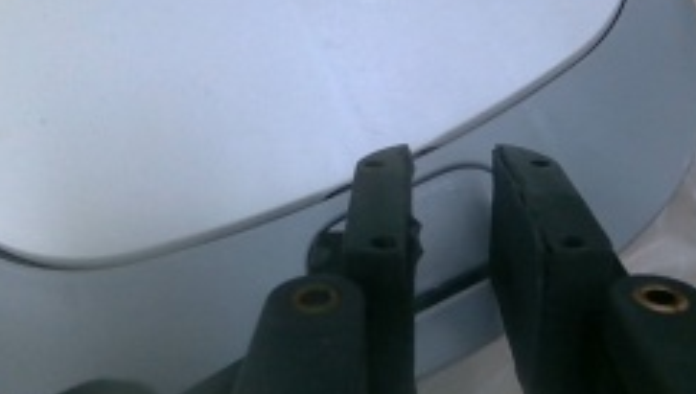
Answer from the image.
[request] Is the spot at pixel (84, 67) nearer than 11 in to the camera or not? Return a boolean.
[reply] true
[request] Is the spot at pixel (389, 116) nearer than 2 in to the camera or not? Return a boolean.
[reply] false
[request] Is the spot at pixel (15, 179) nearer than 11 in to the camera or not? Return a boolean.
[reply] true
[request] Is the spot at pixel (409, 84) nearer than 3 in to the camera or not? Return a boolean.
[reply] false
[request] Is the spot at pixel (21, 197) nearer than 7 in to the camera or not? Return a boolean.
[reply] true
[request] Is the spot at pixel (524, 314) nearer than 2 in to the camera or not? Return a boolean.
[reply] false
